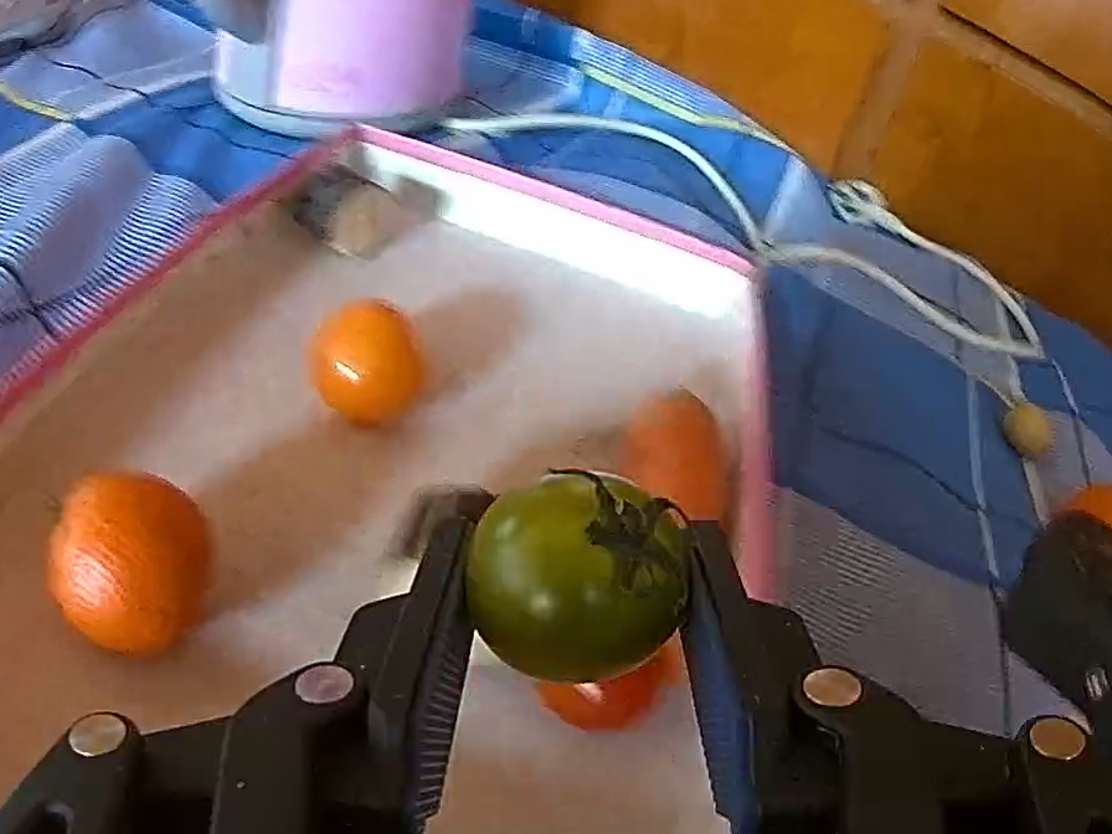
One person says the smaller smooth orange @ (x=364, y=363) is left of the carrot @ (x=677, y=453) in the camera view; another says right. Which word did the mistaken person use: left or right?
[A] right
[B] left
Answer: [A]
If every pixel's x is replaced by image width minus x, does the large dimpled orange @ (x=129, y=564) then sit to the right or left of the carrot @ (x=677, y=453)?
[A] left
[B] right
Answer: [B]
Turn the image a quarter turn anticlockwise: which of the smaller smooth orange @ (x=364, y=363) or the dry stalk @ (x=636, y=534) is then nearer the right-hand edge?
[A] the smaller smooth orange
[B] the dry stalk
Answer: [B]
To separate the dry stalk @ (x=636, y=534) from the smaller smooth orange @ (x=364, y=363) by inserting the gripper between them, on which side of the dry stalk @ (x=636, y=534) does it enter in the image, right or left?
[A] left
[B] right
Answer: [A]
